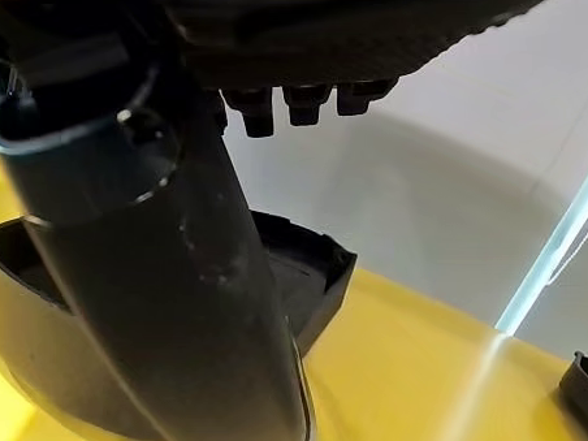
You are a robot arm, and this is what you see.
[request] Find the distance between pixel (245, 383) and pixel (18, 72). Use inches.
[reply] I'd say 2.4 in.
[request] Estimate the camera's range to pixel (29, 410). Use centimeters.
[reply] Pixel (29, 410) sits about 11.6 cm away.
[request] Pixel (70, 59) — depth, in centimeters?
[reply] Roughly 5.0 cm from the viewpoint.
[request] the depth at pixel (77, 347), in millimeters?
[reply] It's roughly 109 mm from the lens.
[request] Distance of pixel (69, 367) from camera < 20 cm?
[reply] Yes
